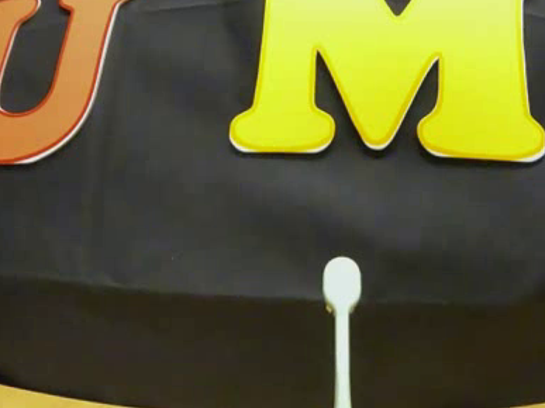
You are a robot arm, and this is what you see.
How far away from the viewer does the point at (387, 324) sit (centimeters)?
About 42.0 cm.

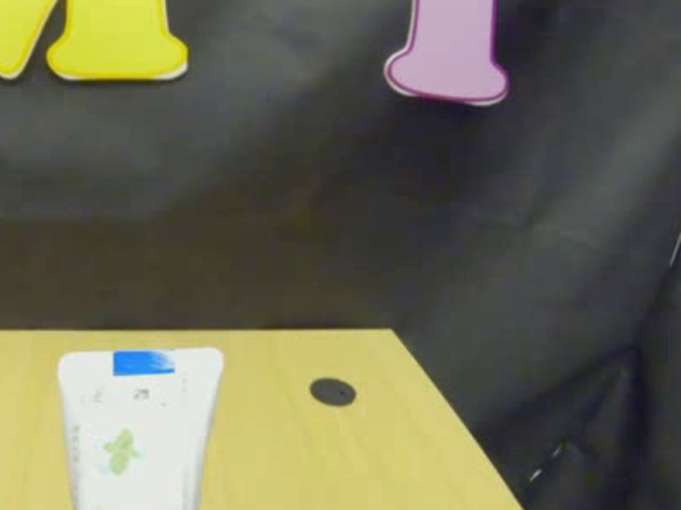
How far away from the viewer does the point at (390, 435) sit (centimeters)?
About 54.9 cm.

